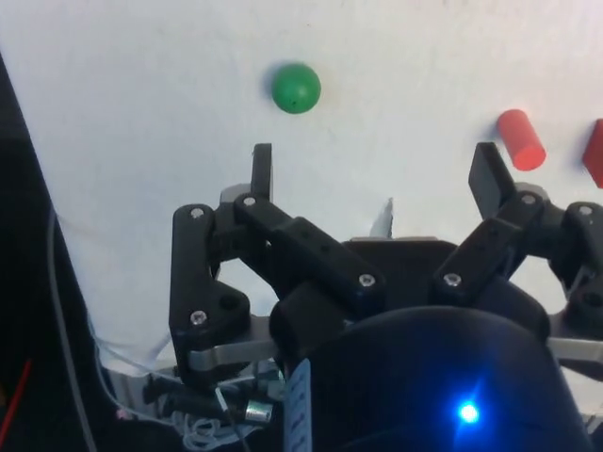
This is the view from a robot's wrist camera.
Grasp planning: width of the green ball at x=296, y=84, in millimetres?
43 millimeters

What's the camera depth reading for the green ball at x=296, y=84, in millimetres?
493 millimeters

